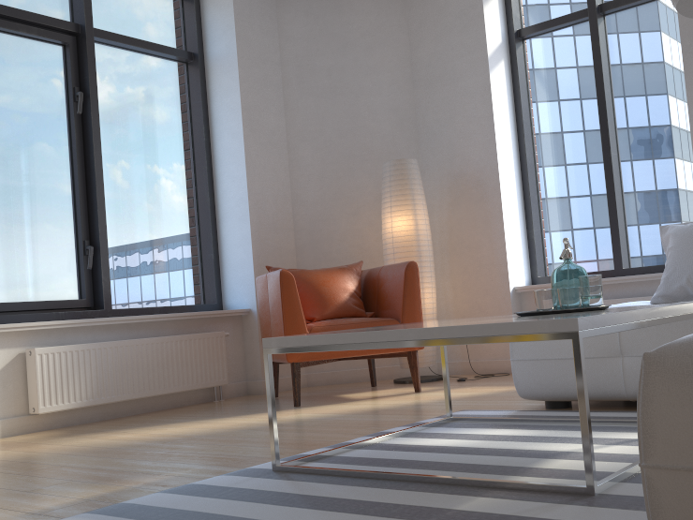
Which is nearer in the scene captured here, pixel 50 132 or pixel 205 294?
pixel 50 132

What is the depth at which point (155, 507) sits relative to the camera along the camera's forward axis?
228cm

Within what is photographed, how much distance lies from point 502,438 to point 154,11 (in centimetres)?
428

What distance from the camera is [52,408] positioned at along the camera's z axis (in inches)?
178

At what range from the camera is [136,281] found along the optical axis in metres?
5.56

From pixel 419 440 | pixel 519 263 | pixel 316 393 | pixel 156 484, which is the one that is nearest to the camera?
pixel 156 484

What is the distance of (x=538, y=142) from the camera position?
619 cm

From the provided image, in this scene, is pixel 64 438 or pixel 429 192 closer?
pixel 64 438

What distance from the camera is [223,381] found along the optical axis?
550 centimetres

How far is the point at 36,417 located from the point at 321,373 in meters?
2.16

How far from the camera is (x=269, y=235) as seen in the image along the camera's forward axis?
5.94 m

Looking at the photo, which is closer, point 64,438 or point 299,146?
point 64,438

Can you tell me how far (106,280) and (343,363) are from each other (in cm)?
185

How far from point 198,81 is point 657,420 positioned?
5282 millimetres

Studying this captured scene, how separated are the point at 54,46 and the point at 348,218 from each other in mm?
2340

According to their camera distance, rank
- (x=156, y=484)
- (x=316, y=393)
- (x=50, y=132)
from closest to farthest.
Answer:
1. (x=156, y=484)
2. (x=50, y=132)
3. (x=316, y=393)

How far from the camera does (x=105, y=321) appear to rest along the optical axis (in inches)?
192

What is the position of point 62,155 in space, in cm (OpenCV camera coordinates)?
(-179, -66, 522)

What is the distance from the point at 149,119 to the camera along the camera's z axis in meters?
5.80

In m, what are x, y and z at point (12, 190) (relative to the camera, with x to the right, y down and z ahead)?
(-1.99, -0.41, 4.93)

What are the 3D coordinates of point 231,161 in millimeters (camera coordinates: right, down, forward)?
(-818, -700, 5915)

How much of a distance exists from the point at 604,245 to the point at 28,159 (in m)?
3.88

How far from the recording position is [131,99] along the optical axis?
569cm
